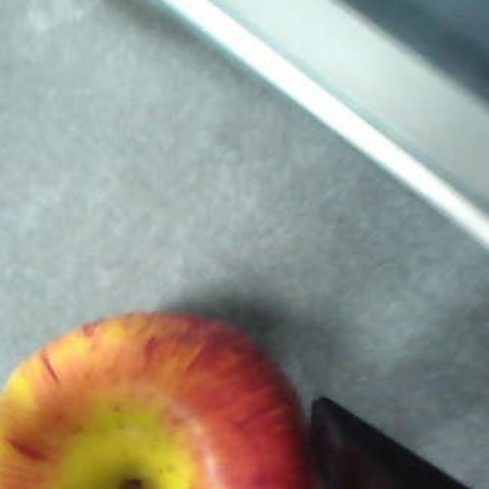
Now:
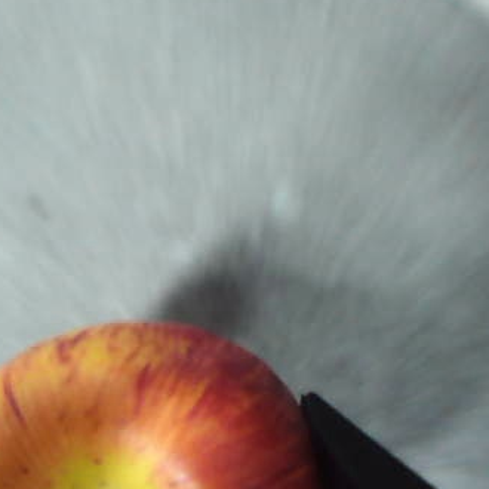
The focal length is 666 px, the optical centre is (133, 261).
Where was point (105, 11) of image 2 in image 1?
[119, 210]
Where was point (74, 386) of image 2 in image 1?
moved
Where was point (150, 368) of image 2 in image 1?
moved
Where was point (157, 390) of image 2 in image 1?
moved
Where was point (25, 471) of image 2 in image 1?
moved
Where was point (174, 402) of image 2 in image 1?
moved
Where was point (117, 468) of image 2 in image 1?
moved
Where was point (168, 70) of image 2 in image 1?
[177, 269]
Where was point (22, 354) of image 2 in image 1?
moved
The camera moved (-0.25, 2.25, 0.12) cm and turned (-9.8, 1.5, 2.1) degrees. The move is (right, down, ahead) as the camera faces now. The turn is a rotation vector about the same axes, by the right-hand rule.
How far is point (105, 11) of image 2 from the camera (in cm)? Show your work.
In image 1: (119, 210)
Lens distortion: small
Corrected for the turn = (119, 210) rotated by (9.8, -1.5, -2.1) degrees = (97, 94)
Disparity in y = 94 − 11 = 83 px
Pixels from centre = 94 − 261 = -167 px
Depth = (focal length × move down − pixels from centre × move ahead) ÷ disparity = (666 × 2.25 − (-167) × 0.12) ÷ 83 = (1498.5 − (-20.04)) ÷ 83 = 1518.54 ÷ 83 = 18.3 cm
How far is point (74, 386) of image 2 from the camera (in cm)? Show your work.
In image 1: it moved, so can't triangulate
Depth ≈ 9.5 cm
